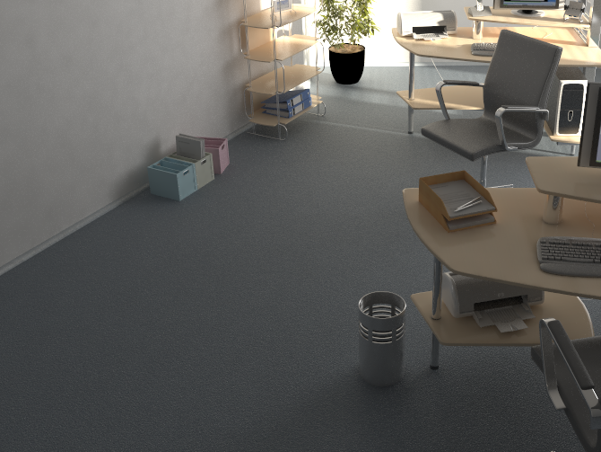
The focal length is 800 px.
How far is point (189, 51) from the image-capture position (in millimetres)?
5521

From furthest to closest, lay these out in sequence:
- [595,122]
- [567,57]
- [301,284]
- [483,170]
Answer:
[567,57], [483,170], [301,284], [595,122]

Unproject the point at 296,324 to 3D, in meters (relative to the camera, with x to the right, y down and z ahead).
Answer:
(-0.02, 0.49, 4.02)

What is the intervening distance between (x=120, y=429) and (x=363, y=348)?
1077 millimetres

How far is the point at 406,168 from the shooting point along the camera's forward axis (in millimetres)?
5548

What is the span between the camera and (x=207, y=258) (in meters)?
4.61

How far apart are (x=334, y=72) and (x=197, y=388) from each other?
4117 mm

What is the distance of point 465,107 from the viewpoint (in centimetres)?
577

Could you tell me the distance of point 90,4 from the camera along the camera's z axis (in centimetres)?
467

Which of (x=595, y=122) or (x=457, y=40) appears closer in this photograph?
(x=595, y=122)

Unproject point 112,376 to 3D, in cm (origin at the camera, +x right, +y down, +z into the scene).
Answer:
(-85, 68, 375)

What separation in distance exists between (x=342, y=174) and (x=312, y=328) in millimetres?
1759

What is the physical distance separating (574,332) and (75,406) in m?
2.19

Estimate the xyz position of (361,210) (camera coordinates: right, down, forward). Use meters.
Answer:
(0.39, -0.10, 5.03)

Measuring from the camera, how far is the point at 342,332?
12.9 feet

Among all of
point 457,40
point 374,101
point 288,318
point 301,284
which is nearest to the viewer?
point 288,318

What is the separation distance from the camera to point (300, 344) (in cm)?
388

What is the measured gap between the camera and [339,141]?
19.7 ft

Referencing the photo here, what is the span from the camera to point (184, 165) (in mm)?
5283

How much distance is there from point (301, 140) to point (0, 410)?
3133mm

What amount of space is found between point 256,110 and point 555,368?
396cm

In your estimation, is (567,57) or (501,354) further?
(567,57)

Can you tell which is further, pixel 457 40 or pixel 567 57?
pixel 457 40
